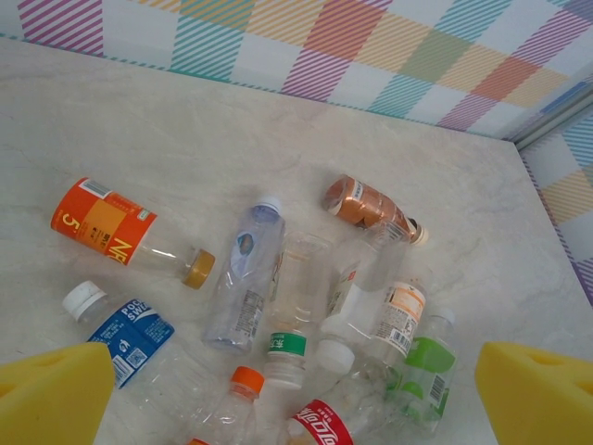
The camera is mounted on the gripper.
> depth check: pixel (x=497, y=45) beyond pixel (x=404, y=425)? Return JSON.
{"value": true}
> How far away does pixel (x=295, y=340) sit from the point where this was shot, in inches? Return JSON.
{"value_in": 14.4}
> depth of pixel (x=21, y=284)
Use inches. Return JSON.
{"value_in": 13.1}
